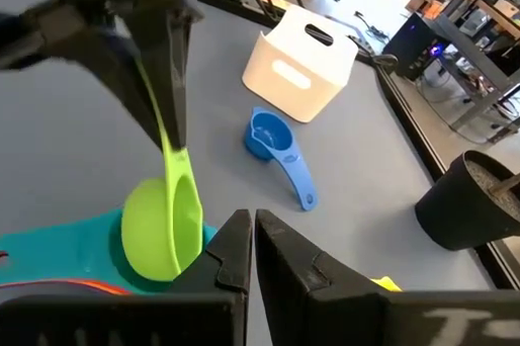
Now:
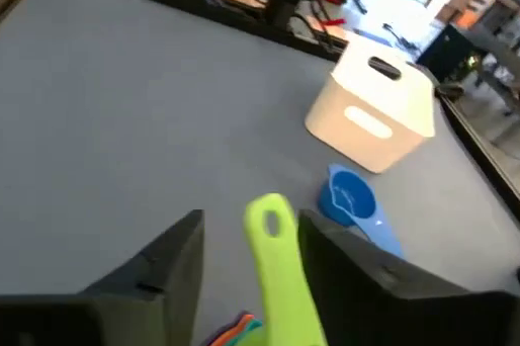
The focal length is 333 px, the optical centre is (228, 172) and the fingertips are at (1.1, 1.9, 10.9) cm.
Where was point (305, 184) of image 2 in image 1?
[234, 125]
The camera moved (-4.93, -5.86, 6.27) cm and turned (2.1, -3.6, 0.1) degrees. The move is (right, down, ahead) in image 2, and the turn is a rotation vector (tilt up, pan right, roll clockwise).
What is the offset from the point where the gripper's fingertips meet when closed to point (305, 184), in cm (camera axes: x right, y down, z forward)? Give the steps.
In image 1: (234, 125)
Lens distortion: small
Corrected for the turn = (234, 125) rotated by (-2.1, 3.6, -0.1) degrees = (255, 137)
Disparity in x = 255 - 305 = -50 px
Pixels from centre = 255 - 228 = 27 px
Depth = (focal length × move right - pixels from centre × move ahead) / disparity = (333 × (-4.93) - 27 × 6.27) / (-50) = (-1641.69 - 169.29) / (-50) = -1810.98 / (-50) = 36.2 cm
Right of the camera = (x - centre x) × depth / focal length = (305 - 228) × 36.2 / 333 = 8.4 cm
Down from the camera = (y - centre y) × depth / focal length = (184 - 172) × 36.2 / 333 = 1.3 cm
From the fingertips = (right, down, depth) - fingertips = (8.4, 1.3, 36.2) - (1.1, 1.9, 10.9) = (7.3, -0.6, 25.3) cm
Between the fingers? no
